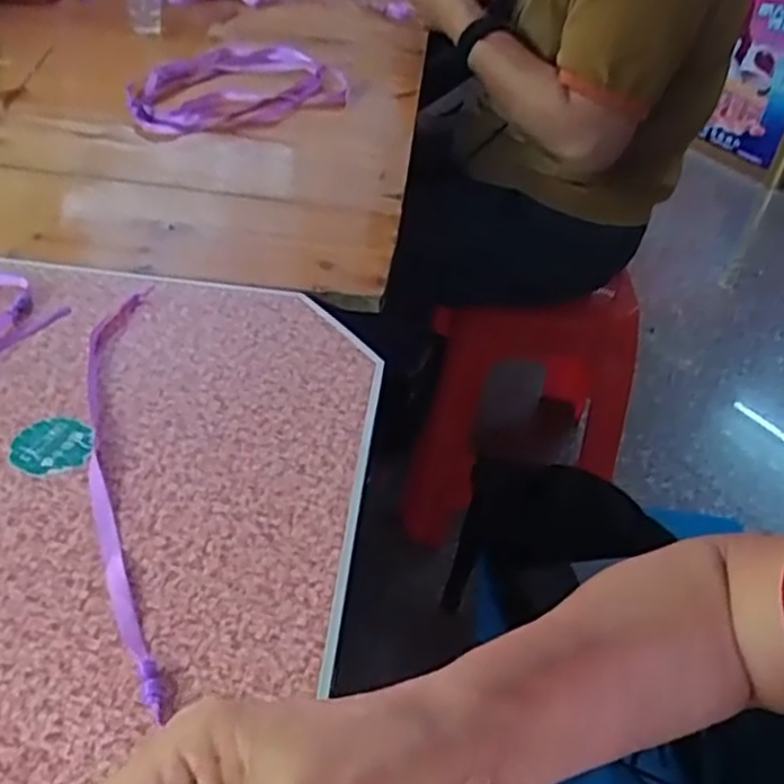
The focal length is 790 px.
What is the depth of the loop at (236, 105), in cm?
87.0
